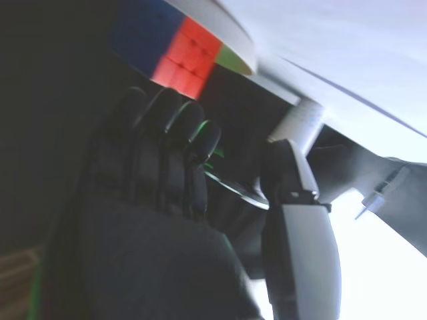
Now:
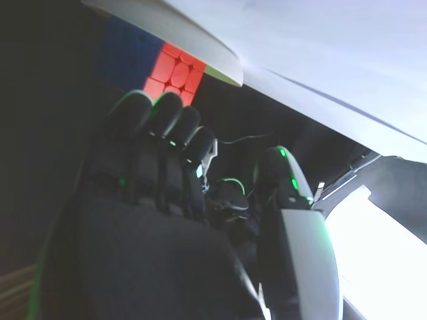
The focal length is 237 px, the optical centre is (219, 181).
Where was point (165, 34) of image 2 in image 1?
[186, 9]
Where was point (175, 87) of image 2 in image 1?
[187, 70]
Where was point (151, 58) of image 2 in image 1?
[166, 36]
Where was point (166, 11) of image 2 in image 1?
out of view
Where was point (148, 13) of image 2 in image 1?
out of view
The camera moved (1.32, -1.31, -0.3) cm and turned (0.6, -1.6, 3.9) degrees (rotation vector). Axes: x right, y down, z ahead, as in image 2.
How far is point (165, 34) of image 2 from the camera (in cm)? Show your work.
Match in image 1: (186, 9)
Lens distortion: too large to triangulate
Depth by eye ≈ 17.6 cm
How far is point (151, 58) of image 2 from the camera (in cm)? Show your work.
Match in image 1: (166, 36)
Lens distortion: too large to triangulate
Depth by eye ≈ 22.6 cm
